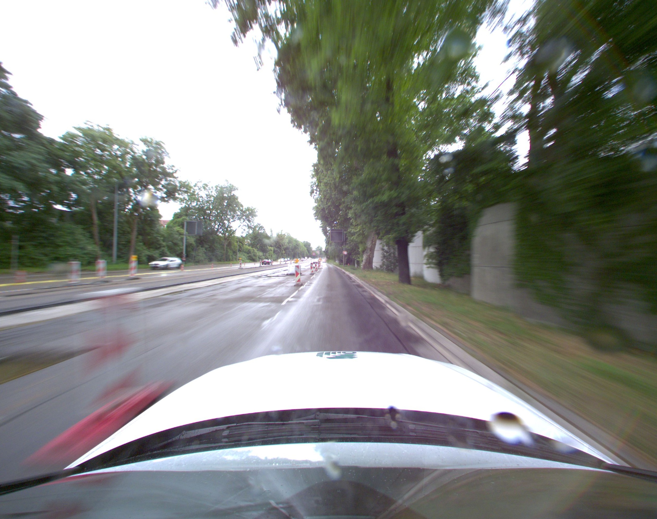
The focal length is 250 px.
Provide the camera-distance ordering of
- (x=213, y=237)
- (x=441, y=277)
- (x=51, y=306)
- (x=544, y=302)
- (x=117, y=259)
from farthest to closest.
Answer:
(x=213, y=237) > (x=117, y=259) > (x=441, y=277) > (x=51, y=306) > (x=544, y=302)

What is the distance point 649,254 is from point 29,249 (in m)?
35.1

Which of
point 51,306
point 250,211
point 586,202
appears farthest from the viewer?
point 250,211

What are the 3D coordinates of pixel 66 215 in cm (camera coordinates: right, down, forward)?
(-3480, -555, 3210)

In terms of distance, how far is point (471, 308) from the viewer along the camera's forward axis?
698 cm

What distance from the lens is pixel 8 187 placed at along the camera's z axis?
54.4ft

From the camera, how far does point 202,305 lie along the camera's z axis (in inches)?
324

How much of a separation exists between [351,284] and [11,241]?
98.6 ft

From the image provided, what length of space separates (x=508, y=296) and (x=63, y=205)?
39546 mm

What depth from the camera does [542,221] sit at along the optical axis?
6.71 meters

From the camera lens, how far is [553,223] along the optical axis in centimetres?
658

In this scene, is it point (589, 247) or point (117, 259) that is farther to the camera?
point (117, 259)

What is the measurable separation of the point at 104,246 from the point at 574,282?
4220 centimetres

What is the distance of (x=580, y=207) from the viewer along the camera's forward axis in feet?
16.5

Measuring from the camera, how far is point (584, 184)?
5.11m

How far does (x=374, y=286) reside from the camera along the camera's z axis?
41.2 ft

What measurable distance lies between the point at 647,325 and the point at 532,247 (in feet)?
8.56

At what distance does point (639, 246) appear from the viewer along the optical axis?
544cm

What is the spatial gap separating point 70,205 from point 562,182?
41.0 metres

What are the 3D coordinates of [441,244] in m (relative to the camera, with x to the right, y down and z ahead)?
(6.22, -0.79, 14.17)

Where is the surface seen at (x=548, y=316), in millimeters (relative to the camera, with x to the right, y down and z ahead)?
(5806, 1568, 6630)

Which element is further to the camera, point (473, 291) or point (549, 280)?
point (473, 291)

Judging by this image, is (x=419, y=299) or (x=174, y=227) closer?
(x=419, y=299)
